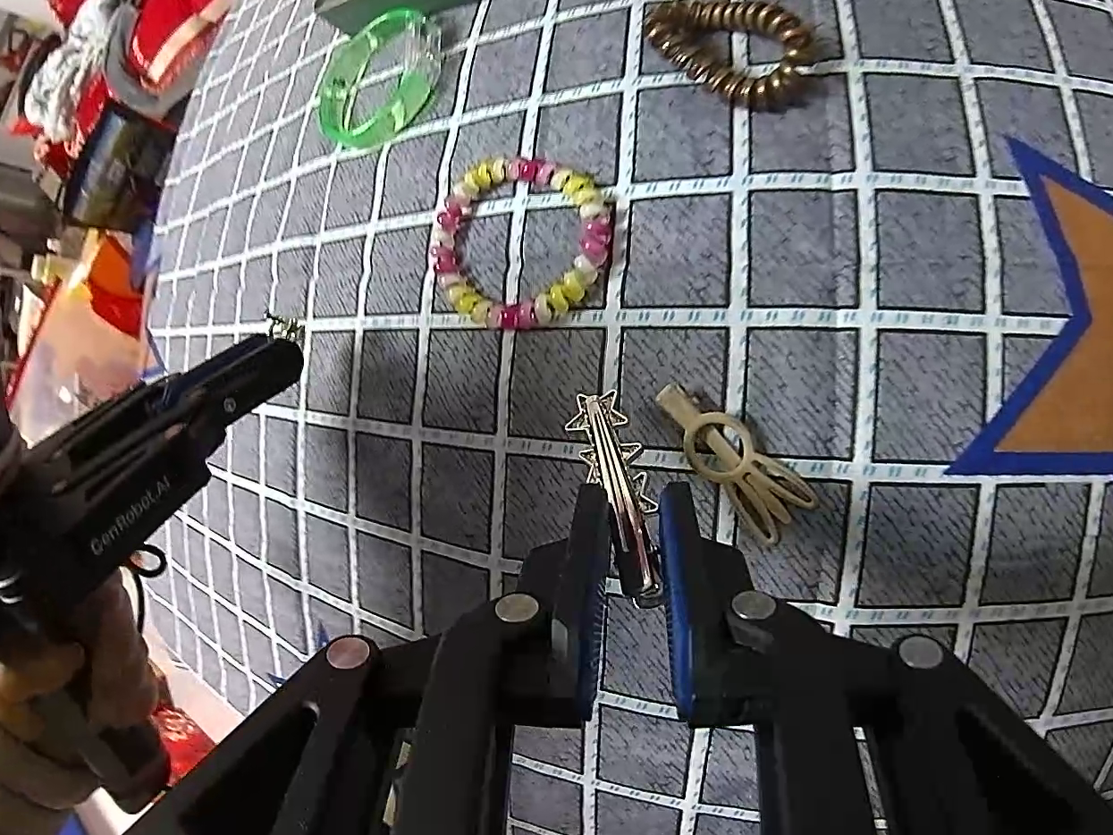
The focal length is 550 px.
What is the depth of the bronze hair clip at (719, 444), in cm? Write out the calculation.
Real span: about 5.3 cm
Endpoints: (664, 388), (791, 518)
Span in the image = sqrt((791 - 664)^2 + (518 - 388)^2) = 182 px
Depth = focal length * real span / span in the image = 550 * 5.3 / 182 = 16.0 cm
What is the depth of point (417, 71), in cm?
20.8
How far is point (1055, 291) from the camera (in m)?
0.126
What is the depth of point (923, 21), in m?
0.143
